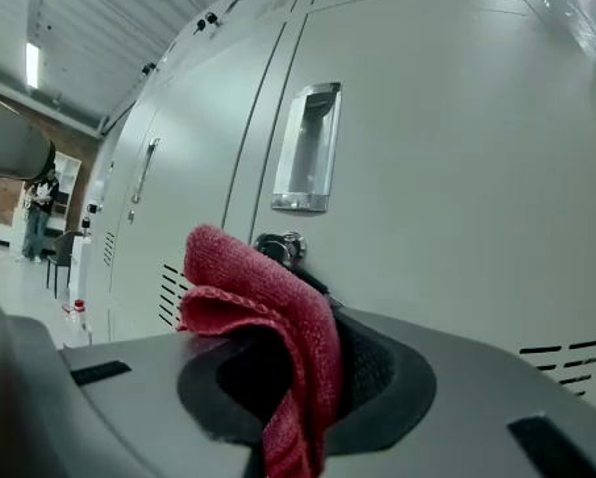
what's the real distance the handle at pixel (307, 148) to the key lock at pixel (279, 246)
(in cm)

7.1 centimeters.

What is the depth value of the handle at pixel (307, 148)? (in cm)

13.0 centimeters.

how far is it the surface at (337, 37) to the cloth at pixel (313, 346)
(in cm)

24.0 centimeters.

For the log: distance between the surface at (384, 36) and the surface at (266, 74)? (in cm)

12.2 centimeters.

Find the depth of the cloth at pixel (313, 346). (in cm)

7.3 centimeters.

